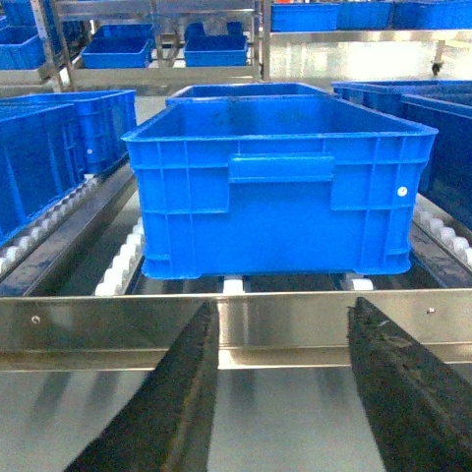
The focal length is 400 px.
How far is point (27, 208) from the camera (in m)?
0.62
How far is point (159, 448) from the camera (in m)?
0.06
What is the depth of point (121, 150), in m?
1.04
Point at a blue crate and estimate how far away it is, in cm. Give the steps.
Pixel: (273, 184)
Opposite edges: (140, 189), (418, 183)
Size in the image = √((418 - 140)² + (189 - 183)²) = 278 px
Physical size ≈ 29.0 cm
Depth = focal length × physical size / size in the image = 400 × 29.0 / 278 = 41.7 cm
